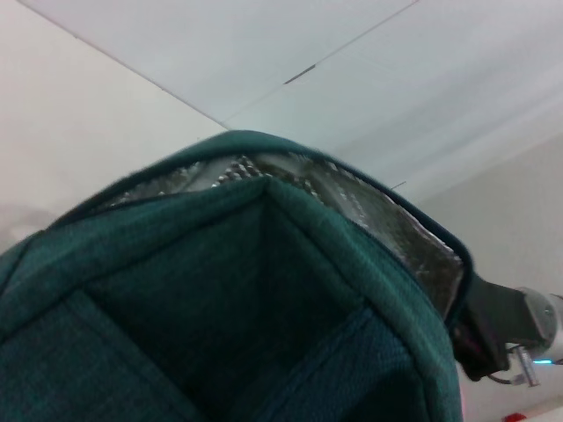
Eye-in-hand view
The z-distance from the camera to point <464, 54> is 78.3 centimeters.
The z-distance from the camera to point <533, 194> is 158.5 centimeters.
The z-distance from the camera to point <248, 70> is 59.9 centimeters.
